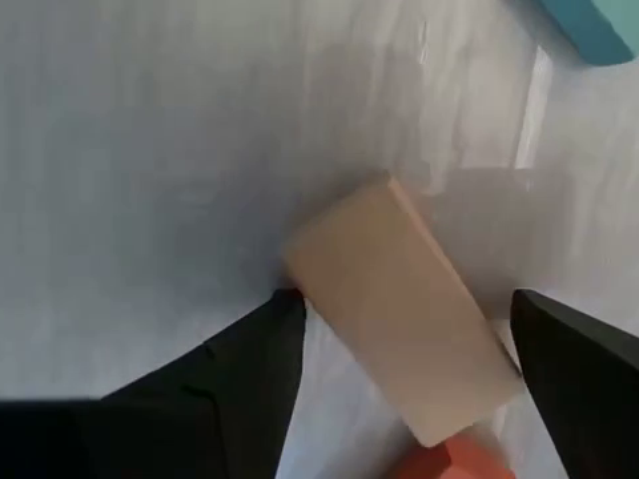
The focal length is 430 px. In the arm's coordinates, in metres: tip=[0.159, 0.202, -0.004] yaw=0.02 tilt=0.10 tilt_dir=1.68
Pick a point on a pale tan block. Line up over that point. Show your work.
Pale tan block: pixel (398, 319)
Spot straight below the gripper: (410, 312)
Error right in the picture ≈ -0.003 m
Error up in the picture ≈ 0.002 m
Picture right, in the arm's axes = (cos(yaw), sin(yaw)) = (cos(0.02), sin(0.02)) = (1.000, 0.020)
Picture up, in the arm's axes = (-sin(yaw), cos(yaw)) = (-0.020, 1.000)
Move = error right × picture right + error up × picture up = -0.003 × (1.000, 0.020) + 0.002 × (-0.020, 1.000) = (-0.003, 0.002) m
Goal = tip + move = (0.159, 0.202) + (-0.003, 0.002) = (0.156, 0.204) m
Length of the move = √((-0.003)² + 0.002²) = 0.004 m
Lined up already (within 0.02 m)? 0.004 < 0.02, so yes
